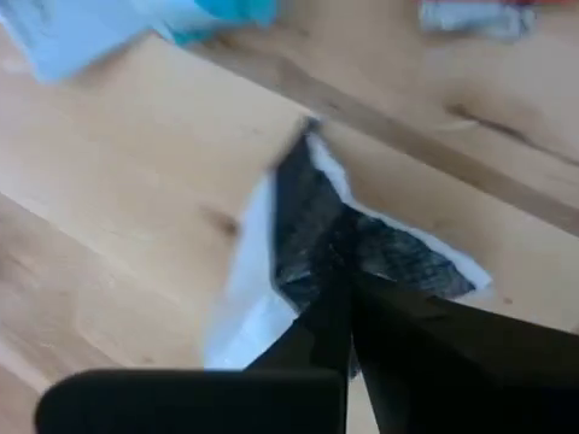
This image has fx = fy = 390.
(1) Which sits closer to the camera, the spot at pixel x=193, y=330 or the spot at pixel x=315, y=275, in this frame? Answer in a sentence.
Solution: Between the spot at pixel x=193, y=330 and the spot at pixel x=315, y=275, the one that comes first in depth is the spot at pixel x=315, y=275.
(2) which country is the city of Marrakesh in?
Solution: Morocco
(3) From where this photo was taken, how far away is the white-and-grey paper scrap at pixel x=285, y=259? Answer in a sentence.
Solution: From the lens, the white-and-grey paper scrap at pixel x=285, y=259 is about 117 mm away.
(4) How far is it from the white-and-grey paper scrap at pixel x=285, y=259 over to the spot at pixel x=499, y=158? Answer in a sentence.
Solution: The white-and-grey paper scrap at pixel x=285, y=259 and the spot at pixel x=499, y=158 are 69 mm apart.
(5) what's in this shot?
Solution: A blurry view of a light wooden surface with a crumpled white and dark grey scrap near a black gripper, and a few other bits along the top edge.
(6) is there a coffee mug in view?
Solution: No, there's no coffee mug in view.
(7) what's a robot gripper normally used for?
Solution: It's used for grasping and moving objects.
